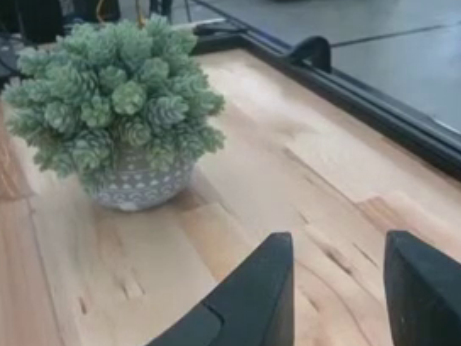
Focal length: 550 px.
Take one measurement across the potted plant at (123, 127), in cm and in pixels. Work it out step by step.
True size ~ 13.8 cm
Edges: (76, 28), (160, 202)
Apparent size = sqrt((160 - 76)**2 + (202 - 28)**2) = 193 px
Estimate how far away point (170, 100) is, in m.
0.365
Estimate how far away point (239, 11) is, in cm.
389.9
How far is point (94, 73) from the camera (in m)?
0.363
